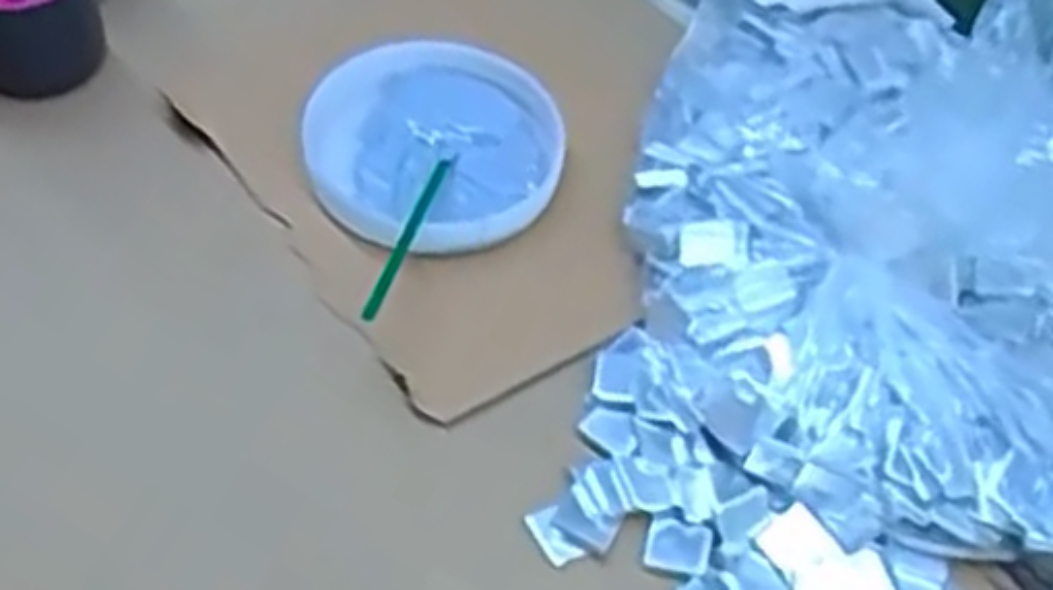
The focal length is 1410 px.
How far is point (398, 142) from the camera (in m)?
0.546
